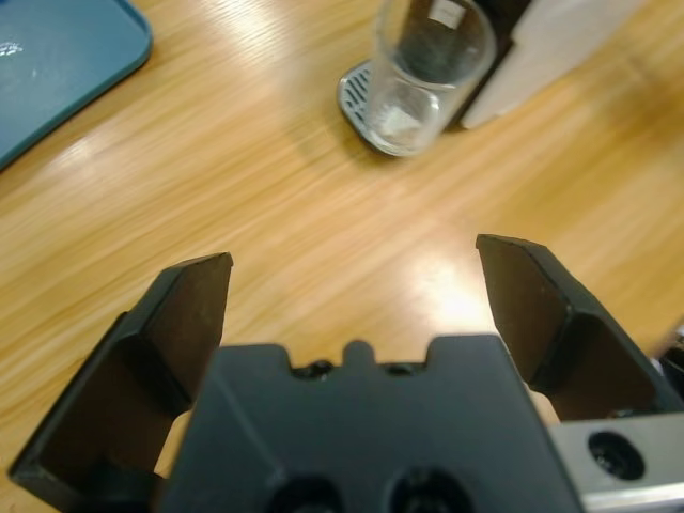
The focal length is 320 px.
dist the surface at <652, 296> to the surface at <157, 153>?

Approx. 47.2 cm

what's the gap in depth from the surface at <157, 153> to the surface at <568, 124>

Approx. 5.0 cm

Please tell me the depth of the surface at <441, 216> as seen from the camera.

Approx. 28.8 cm

